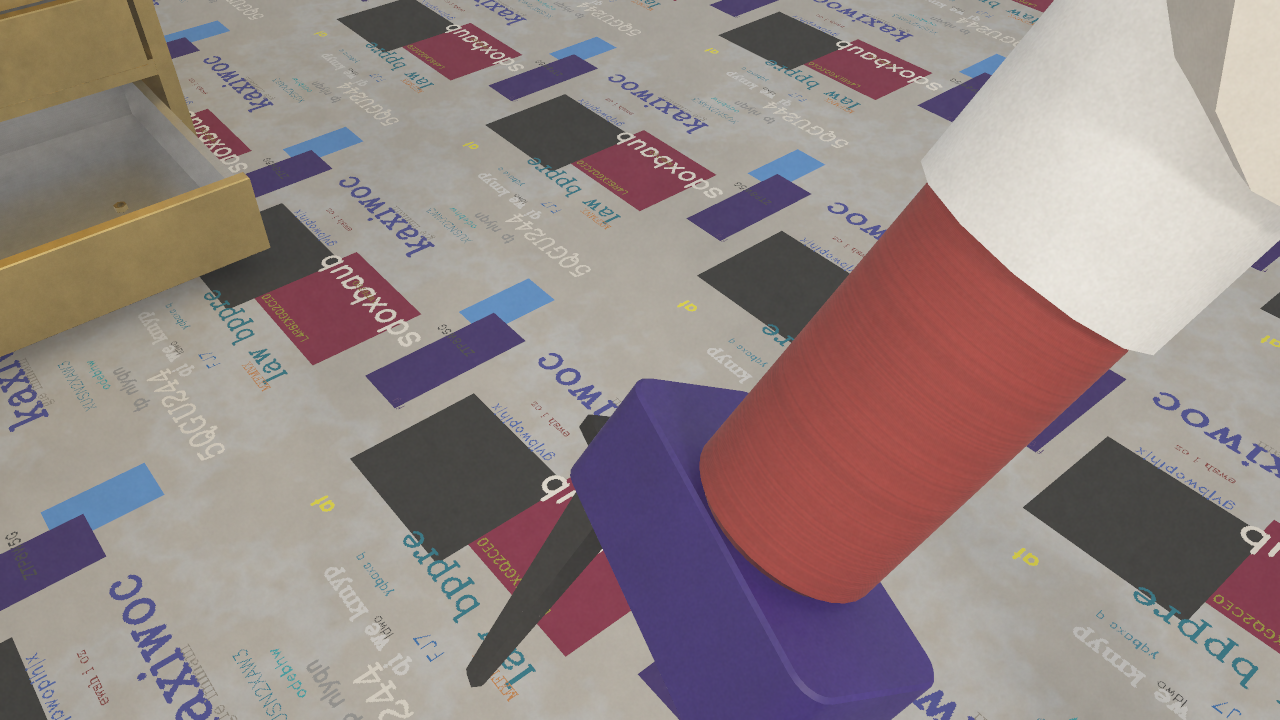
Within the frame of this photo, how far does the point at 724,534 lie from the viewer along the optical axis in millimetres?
210

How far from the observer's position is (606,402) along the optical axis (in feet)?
2.426

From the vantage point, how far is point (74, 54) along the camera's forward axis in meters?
0.859

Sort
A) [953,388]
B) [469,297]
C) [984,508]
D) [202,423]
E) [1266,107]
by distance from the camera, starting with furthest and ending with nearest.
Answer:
[469,297] → [202,423] → [984,508] → [953,388] → [1266,107]

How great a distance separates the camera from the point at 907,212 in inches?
7.40

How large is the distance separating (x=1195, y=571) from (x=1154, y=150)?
572 millimetres

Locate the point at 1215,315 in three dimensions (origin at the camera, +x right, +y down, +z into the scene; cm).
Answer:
(45.5, -3.5, 81.1)

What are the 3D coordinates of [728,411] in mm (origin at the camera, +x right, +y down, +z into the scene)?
(21, 12, 249)

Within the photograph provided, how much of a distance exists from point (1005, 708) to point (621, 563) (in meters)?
0.419

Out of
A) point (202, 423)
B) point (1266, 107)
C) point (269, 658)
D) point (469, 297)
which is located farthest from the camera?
point (469, 297)

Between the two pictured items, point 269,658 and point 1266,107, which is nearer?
point 1266,107

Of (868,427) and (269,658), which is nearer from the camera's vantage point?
(868,427)

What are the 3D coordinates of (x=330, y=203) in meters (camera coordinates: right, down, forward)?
(-0.280, -0.141, 0.926)

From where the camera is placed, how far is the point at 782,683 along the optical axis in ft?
0.629

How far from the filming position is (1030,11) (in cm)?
122.5

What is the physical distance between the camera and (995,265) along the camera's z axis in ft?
0.558

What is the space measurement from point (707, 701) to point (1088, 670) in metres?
0.459

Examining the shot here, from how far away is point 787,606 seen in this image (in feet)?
0.670

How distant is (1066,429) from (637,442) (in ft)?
1.885

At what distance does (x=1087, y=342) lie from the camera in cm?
17.1

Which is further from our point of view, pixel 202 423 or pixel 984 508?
pixel 202 423

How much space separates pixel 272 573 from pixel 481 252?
341 mm

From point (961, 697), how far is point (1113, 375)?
31.2cm
